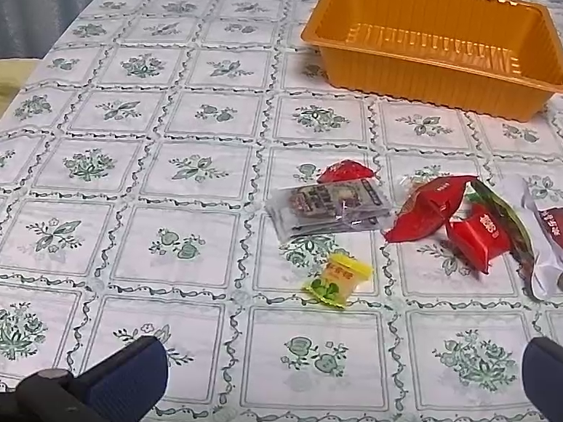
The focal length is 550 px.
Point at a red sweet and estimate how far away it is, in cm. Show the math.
Pixel: (433, 200)
Endpoints: (396, 242), (457, 175)
Size in pixels = √((457 − 396)² + (242 − 175)²) = 91 px
Real size ≈ 6.6 cm
Depth = focal length × real size ÷ size in pixels = 550 × 6.6 ÷ 91 = 39.9 cm
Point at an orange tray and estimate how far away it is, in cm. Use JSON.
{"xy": [417, 40], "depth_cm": 65.5}
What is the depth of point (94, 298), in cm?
33.5
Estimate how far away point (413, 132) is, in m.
0.511
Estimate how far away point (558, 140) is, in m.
0.526
